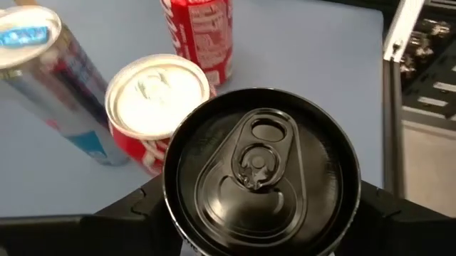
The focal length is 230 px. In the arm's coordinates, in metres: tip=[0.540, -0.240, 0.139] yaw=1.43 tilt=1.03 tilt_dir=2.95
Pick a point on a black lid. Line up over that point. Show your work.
Black lid: at (260, 171)
Going straight down, the gripper lands at: (251, 170)
Error right in the image ≈ -0.003 m
Error up in the image ≈ -0.020 m
Image right, in the arm's axes = (cos(yaw), sin(yaw)) = (cos(1.43), sin(1.43)) = (0.140, 0.990)
Image up, in the arm's axes = (-sin(yaw), cos(yaw)) = (-0.990, 0.140)
Move = error right × image right + error up × image up = -0.003 × (0.140, 0.990) + (-0.020) × (-0.990, 0.140) = (0.019, -0.006) m
New position = tip + move = (0.540, -0.240) + (0.019, -0.006) = (0.559, -0.246) m
Distance to move = √(0.019² + (-0.006)²) = 0.01992 m
Lined up to begin with (within 0.02 m)? 0.01992 < 0.02, so yes
